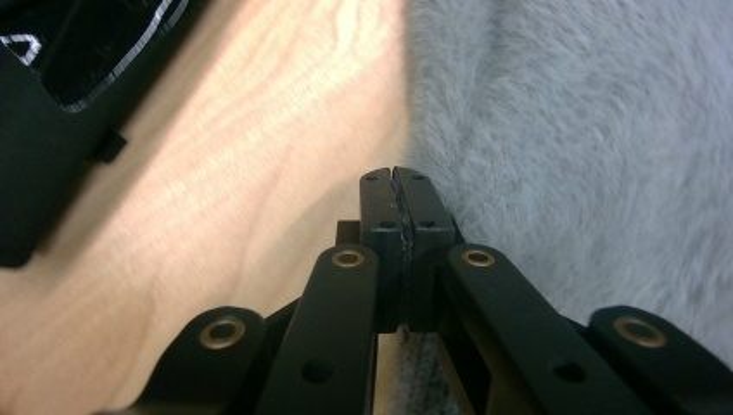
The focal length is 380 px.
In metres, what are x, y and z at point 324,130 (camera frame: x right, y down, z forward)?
(-0.014, -0.025, 0.122)

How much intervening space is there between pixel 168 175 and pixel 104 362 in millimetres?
60

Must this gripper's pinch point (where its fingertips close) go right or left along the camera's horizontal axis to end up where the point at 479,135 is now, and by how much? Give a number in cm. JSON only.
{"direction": "right", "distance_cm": 2.2}

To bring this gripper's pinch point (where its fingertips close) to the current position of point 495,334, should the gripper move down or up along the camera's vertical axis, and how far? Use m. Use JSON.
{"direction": "down", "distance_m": 0.017}

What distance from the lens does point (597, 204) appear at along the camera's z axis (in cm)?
10.5

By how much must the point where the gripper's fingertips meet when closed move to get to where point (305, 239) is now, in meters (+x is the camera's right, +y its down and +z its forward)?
(-0.029, 0.008, 0.005)

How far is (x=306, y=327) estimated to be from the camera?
0.191 ft

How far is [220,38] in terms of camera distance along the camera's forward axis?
0.126 meters

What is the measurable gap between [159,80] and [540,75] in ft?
0.397

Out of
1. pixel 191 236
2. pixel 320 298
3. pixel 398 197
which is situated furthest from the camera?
pixel 191 236

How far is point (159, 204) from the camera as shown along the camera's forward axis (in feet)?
0.390

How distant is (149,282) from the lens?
0.116 m

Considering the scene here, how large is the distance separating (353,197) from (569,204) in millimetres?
62

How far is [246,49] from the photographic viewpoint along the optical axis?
4.95 inches

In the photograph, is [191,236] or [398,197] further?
[191,236]

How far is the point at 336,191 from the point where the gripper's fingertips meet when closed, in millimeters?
22

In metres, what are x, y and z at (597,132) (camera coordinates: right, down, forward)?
(0.067, -0.022, 0.108)

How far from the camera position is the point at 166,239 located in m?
0.117

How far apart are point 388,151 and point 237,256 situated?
0.188 feet

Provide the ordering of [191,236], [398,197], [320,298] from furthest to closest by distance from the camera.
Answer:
[191,236] > [398,197] > [320,298]

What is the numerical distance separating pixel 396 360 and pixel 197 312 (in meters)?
0.063

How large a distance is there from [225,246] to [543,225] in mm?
94

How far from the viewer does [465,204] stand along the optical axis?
0.334 ft

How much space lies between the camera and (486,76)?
112mm

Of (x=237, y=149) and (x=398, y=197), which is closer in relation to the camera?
(x=398, y=197)

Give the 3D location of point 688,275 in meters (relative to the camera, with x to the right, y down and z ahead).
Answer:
(0.087, 0.018, 0.101)
